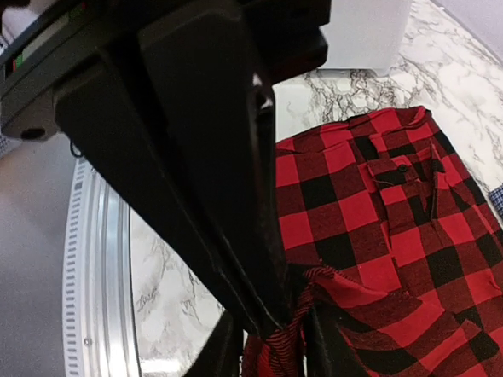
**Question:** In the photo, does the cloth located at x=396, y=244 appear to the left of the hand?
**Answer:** No

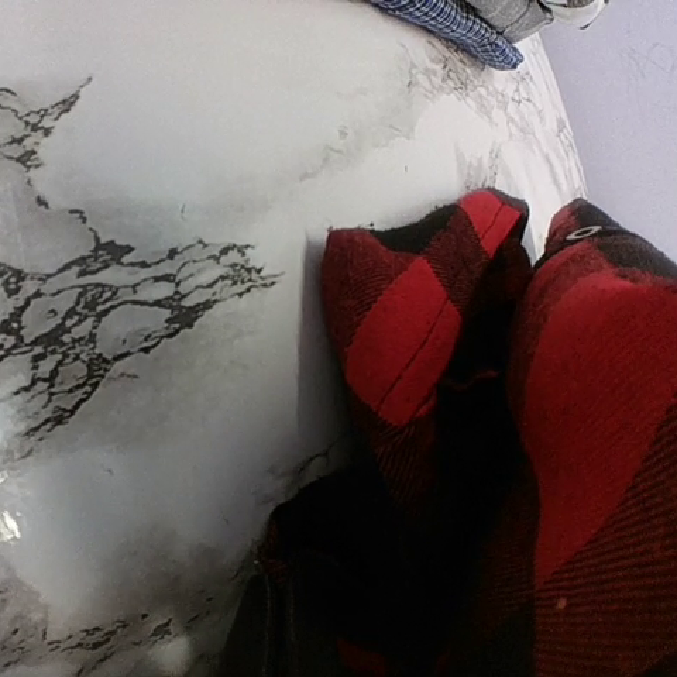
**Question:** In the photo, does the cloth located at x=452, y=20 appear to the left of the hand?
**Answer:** No

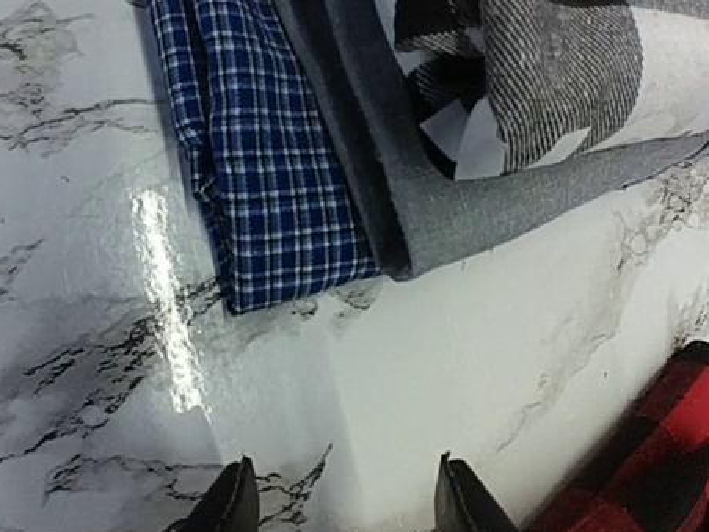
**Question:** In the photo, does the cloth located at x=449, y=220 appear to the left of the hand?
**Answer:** No

